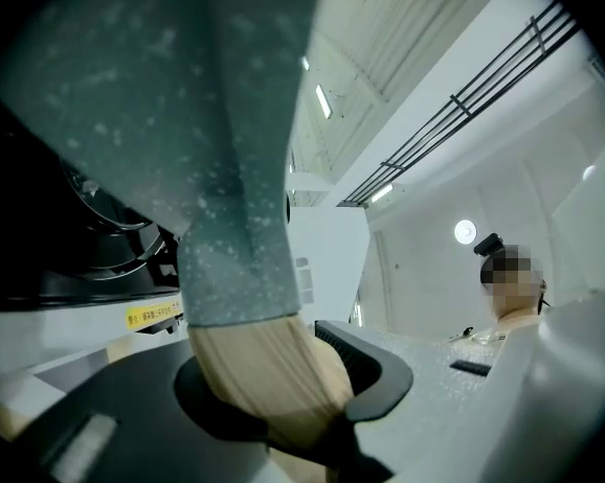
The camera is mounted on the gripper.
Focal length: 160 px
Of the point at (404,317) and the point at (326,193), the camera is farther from the point at (404,317).
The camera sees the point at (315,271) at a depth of 3.22 meters.
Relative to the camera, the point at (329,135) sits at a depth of 2.98 meters.
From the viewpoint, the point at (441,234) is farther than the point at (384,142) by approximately 1.61 meters.
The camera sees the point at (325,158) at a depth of 3.23 meters.
